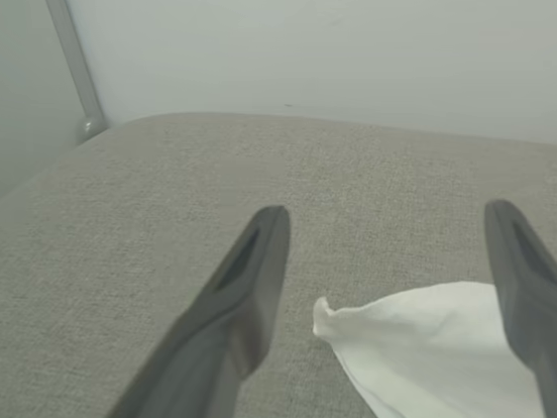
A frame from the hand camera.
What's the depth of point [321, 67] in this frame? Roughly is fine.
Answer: Approximately 60 centimetres
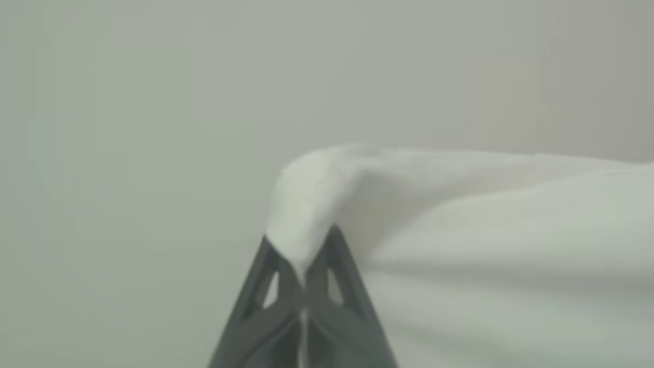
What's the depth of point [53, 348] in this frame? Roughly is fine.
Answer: Approximately 44 centimetres
